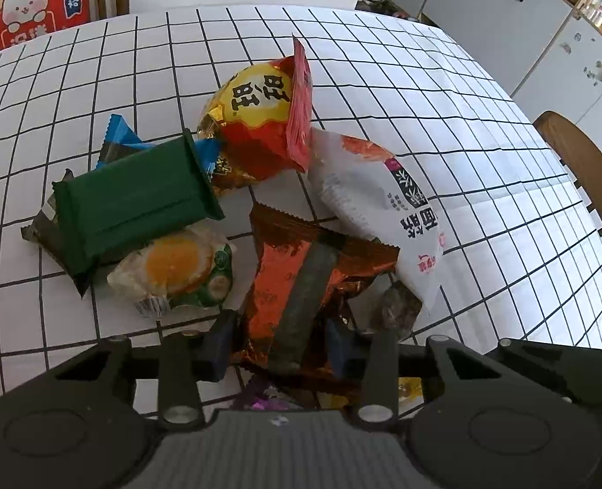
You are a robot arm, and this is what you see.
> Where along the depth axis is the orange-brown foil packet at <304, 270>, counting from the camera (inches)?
5.8
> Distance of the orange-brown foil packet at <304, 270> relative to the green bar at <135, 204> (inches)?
3.6
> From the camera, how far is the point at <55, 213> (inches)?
6.0
